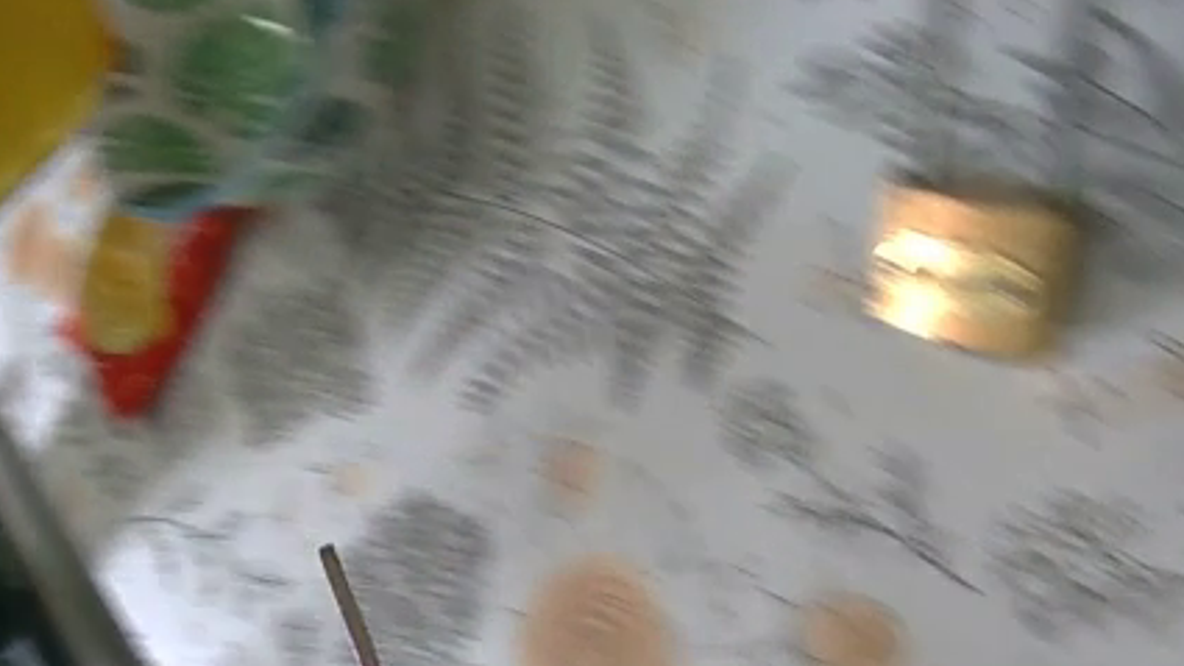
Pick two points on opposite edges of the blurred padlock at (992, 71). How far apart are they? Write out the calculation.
True span: about 3.0 cm
Edges: (920, 59), (1090, 89)
Apparent span = sqrt((1090 - 920)^2 + (89 - 59)^2) = 173 px
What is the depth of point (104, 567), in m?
0.393
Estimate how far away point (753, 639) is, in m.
0.208
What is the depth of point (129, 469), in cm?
39.0
